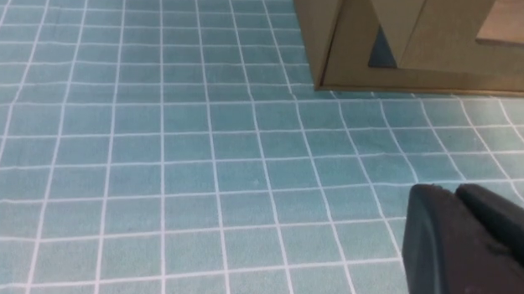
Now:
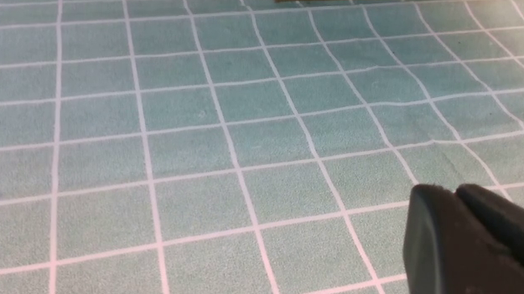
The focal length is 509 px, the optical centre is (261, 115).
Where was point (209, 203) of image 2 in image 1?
[259, 250]
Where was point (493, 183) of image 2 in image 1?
hidden
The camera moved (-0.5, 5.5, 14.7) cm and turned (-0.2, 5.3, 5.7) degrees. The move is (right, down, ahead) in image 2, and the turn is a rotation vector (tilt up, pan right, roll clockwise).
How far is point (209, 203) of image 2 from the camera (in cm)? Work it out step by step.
Match in image 1: (259, 250)
Lens distortion: small
Corrected for the turn = (259, 250) rotated by (0.2, -5.3, -5.7) degrees = (225, 250)
Shift in y = 250 - 203 = 47 px
Pixels from centre = 250 - 115 = 135 px
Depth = (focal length · move down - pixels from centre · move ahead) / shift = (509 · 5.5 - 135 · 14.7) / 47 = (2799.5 - 1984.5) / 47 = 815 / 47 = 17.3 cm
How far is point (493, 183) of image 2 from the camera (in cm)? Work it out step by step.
Match in image 1: hidden, so can't triangulate
Depth ≈ 18.8 cm
